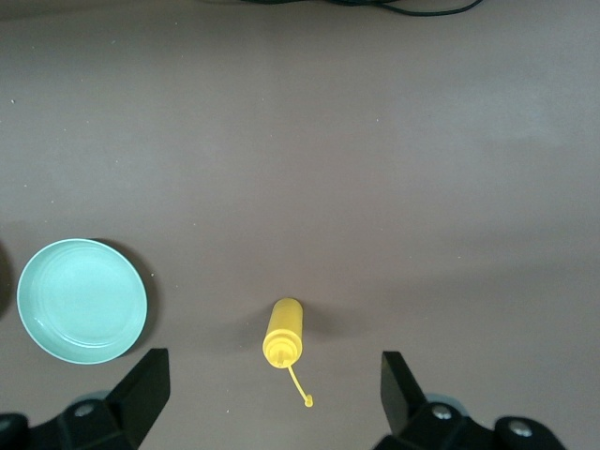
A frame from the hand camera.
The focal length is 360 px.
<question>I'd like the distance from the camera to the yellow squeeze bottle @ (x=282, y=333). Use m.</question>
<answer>0.439 m.</answer>
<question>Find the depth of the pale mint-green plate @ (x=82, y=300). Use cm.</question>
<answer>57.1 cm from the camera.</answer>
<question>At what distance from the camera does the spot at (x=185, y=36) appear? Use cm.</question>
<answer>It's about 52.7 cm away.</answer>
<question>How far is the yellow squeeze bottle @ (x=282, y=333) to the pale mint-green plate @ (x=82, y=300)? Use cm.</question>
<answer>About 35.0 cm.</answer>
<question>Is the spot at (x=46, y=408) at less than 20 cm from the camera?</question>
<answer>no</answer>
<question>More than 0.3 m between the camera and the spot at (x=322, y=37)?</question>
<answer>yes</answer>
